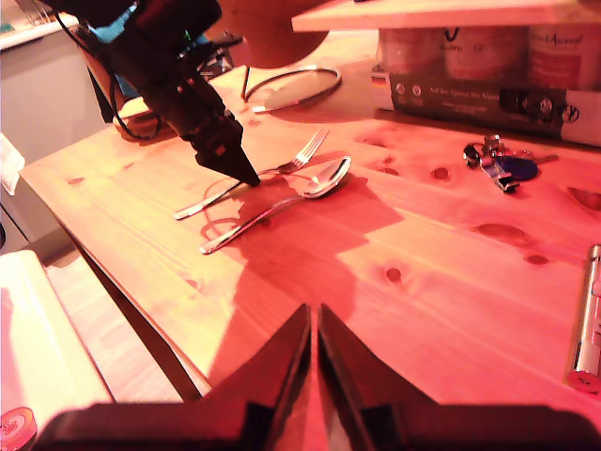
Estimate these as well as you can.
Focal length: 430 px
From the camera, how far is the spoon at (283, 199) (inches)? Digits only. 18.9
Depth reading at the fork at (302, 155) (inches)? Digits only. 22.0
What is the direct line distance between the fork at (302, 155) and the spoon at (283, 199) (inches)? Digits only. 4.1
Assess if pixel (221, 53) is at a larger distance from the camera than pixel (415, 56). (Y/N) N
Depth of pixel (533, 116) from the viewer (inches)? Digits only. 17.9
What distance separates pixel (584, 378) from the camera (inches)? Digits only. 9.2
